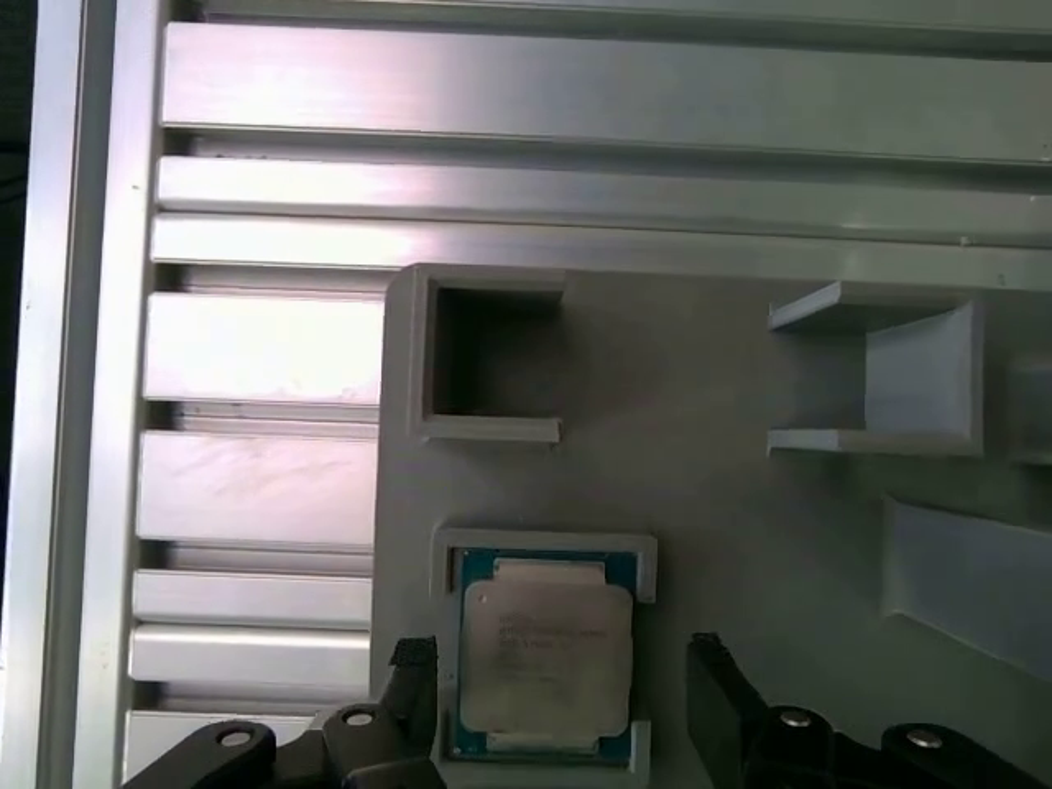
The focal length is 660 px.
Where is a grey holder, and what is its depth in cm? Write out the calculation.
Location: (885, 377)
Endpoints: (791, 369), (982, 369)
Size in the image = 982 - 791 = 191 px
Actual size ≈ 4.8 cm
Distance from the camera = focal length · actual size / size in the image = 660 · 4.8 / 191 = 16.6 cm
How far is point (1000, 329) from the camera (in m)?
0.18
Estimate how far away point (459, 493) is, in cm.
18.1
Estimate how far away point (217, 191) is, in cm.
19.0
